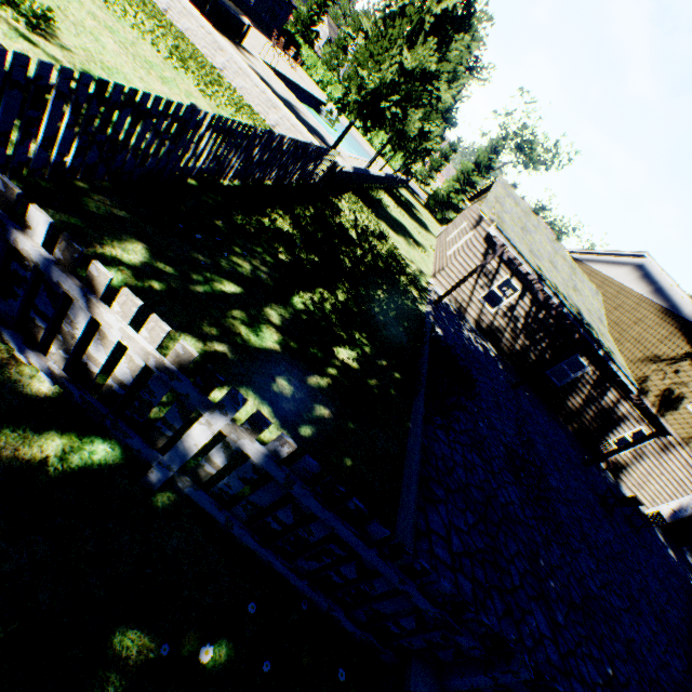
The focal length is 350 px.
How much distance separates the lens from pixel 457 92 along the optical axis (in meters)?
19.4

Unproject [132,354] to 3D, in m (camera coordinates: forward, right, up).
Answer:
(2.30, -1.42, -0.05)

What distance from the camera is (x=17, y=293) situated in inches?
91.9

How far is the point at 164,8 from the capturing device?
11719 millimetres

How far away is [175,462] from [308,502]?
3.33ft

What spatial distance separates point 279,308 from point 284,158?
191 inches

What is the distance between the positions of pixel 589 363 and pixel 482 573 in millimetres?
14564

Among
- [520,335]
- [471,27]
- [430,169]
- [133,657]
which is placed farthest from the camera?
[430,169]

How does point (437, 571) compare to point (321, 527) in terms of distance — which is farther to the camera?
point (437, 571)

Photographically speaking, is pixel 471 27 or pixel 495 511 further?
pixel 471 27

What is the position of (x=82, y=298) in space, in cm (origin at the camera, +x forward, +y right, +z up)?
(215, -164, 29)

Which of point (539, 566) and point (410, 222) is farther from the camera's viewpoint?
point (410, 222)

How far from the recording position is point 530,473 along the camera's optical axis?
367 inches

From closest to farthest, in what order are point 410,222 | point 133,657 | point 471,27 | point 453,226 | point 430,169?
point 133,657
point 471,27
point 410,222
point 453,226
point 430,169

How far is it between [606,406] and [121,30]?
22323 mm

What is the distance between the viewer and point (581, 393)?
54.8 ft

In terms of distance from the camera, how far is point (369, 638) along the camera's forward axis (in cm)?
294

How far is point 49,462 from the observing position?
2414 mm

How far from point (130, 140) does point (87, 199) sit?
0.92 m

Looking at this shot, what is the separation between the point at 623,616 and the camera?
7.78 metres

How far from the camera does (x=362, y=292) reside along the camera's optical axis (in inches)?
347

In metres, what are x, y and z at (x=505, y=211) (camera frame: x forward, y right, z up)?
(18.95, 8.74, 7.37)

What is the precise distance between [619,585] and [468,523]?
21.9ft
